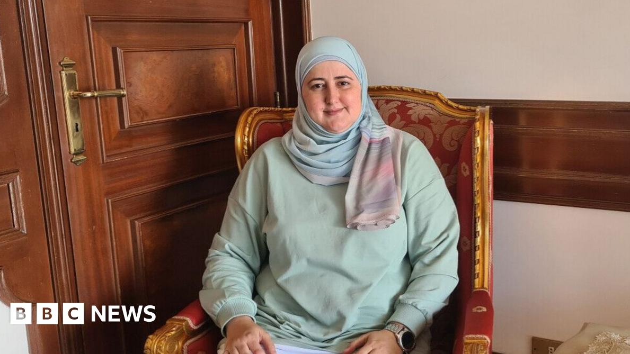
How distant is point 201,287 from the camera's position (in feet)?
7.19

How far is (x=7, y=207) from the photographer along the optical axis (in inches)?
60.7

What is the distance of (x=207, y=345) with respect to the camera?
161 cm

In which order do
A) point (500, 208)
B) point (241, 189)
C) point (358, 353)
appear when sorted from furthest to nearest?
point (500, 208) → point (241, 189) → point (358, 353)

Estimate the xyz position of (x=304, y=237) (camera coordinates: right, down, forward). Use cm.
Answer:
(-3, 15, 156)

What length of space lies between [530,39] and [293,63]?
0.83m

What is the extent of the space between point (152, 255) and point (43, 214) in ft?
1.31

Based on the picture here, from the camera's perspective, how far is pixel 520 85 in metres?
1.90

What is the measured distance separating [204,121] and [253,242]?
21.6 inches

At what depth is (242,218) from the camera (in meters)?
1.68

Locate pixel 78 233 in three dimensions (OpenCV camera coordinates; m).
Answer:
(-0.62, 0.15, 1.69)

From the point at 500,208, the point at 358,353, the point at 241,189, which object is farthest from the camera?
the point at 500,208

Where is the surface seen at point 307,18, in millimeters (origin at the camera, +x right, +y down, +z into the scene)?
(-26, -557, 2264)

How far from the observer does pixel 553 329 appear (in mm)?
2003

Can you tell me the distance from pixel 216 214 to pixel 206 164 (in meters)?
0.19

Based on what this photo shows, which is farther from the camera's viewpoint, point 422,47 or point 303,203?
point 422,47

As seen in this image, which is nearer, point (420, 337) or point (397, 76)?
point (420, 337)

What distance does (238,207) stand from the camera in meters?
1.68

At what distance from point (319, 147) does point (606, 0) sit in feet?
2.90

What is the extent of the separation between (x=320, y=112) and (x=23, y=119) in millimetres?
724

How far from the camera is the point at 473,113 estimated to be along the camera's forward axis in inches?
69.3

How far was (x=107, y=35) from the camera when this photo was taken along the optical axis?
1740mm
